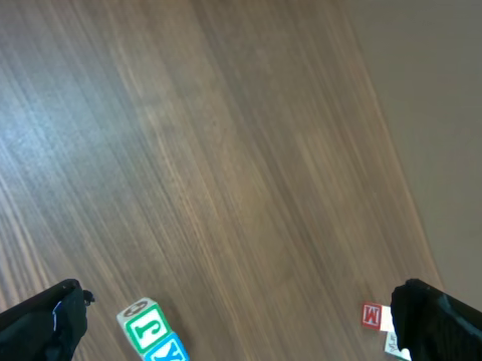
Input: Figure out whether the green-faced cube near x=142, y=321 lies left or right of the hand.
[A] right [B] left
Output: B
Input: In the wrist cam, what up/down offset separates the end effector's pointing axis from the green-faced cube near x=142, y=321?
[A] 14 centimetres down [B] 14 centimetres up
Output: A
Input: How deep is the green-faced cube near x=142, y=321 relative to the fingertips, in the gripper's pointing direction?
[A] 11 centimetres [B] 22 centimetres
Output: A
